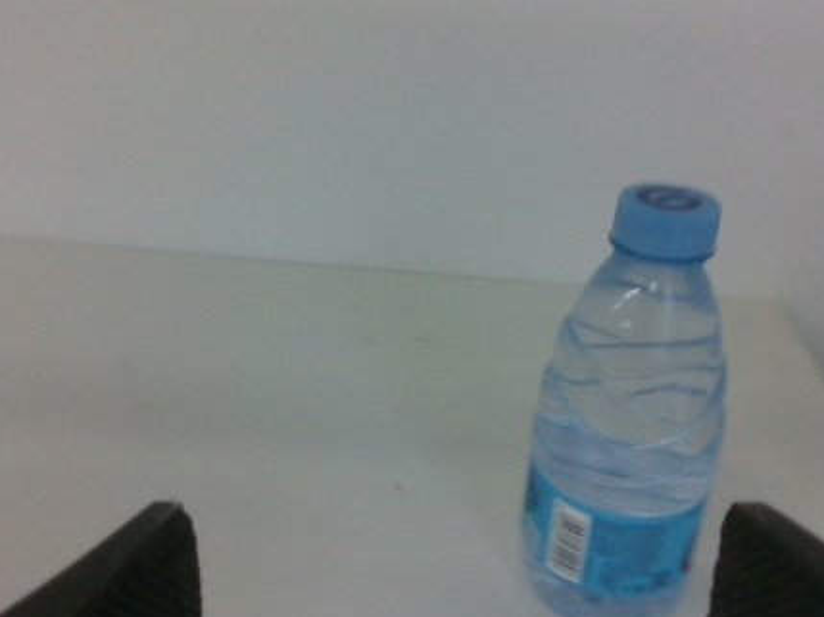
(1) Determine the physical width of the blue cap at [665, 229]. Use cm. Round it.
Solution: Roughly 3 centimetres.
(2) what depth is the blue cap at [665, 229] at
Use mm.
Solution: The depth is 256 millimetres.
